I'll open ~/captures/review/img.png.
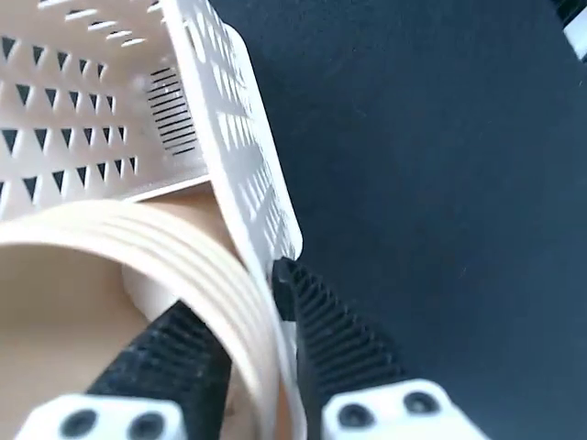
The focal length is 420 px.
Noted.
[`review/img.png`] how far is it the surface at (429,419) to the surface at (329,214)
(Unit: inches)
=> Roughly 8.5 inches
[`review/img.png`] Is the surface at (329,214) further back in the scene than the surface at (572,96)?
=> No
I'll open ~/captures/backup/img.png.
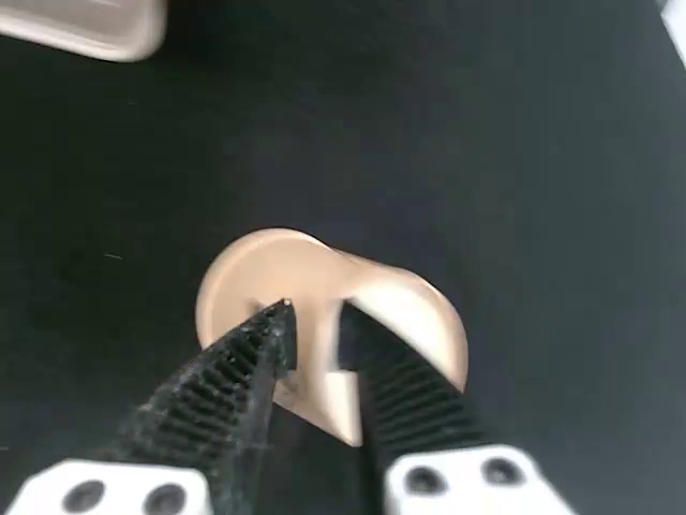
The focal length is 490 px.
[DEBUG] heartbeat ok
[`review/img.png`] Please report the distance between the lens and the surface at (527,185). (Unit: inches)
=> Roughly 13.1 inches
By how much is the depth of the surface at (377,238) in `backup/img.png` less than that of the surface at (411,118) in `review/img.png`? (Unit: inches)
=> 2.2 inches
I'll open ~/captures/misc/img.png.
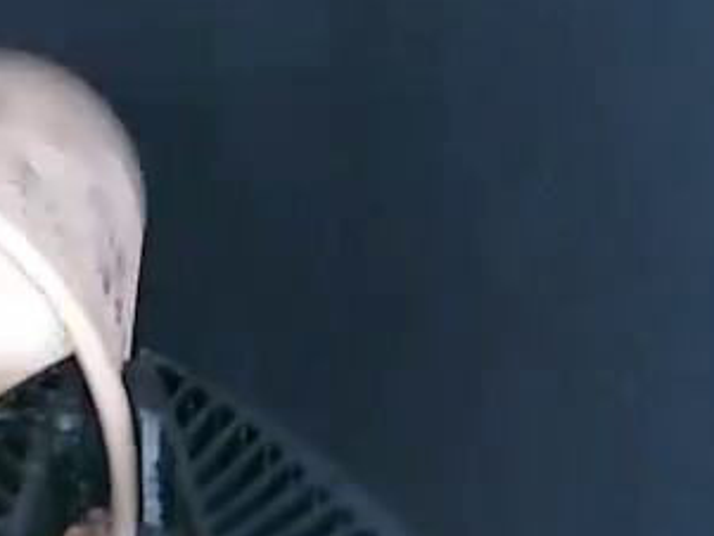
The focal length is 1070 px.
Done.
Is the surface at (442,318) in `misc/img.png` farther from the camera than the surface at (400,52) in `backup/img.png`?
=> Yes
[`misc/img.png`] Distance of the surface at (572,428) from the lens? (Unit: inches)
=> Roughly 12.6 inches
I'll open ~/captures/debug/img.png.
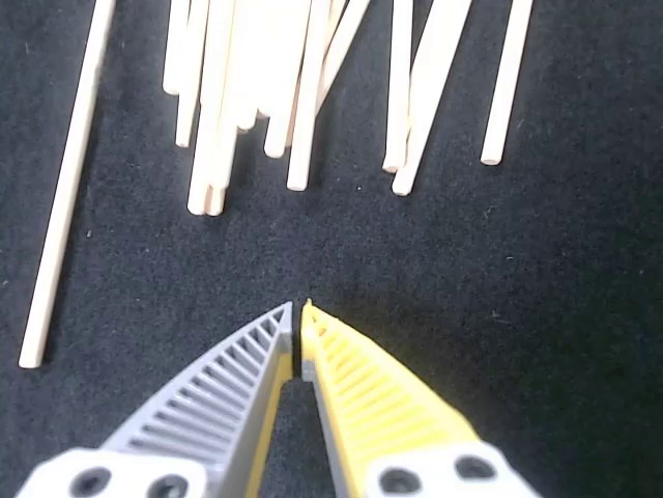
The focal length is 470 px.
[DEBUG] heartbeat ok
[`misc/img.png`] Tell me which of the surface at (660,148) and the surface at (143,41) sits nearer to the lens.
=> The surface at (143,41)
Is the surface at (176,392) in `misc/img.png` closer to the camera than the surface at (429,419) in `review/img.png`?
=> No
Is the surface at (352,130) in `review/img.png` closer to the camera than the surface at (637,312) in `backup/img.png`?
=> Yes
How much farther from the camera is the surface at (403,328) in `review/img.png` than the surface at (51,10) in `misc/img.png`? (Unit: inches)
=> 3.1 inches
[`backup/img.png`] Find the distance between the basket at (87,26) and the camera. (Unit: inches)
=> Roughly 7.0 inches
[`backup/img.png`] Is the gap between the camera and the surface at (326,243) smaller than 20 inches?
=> Yes
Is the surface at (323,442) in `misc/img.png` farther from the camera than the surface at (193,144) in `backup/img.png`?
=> Yes
